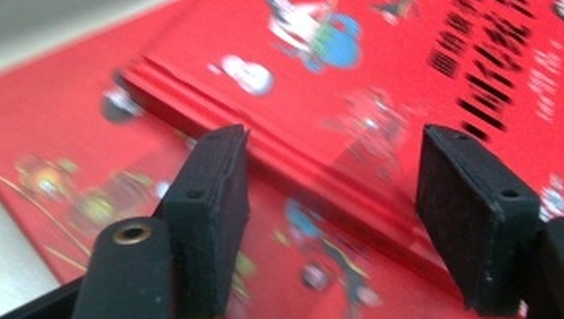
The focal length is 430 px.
depth to point 494,225:
6 centimetres
lens-to-point 89,164 distance:
11 centimetres
distance point 93,77 to point 395,16:
10 centimetres
range to point 401,190:
10 centimetres
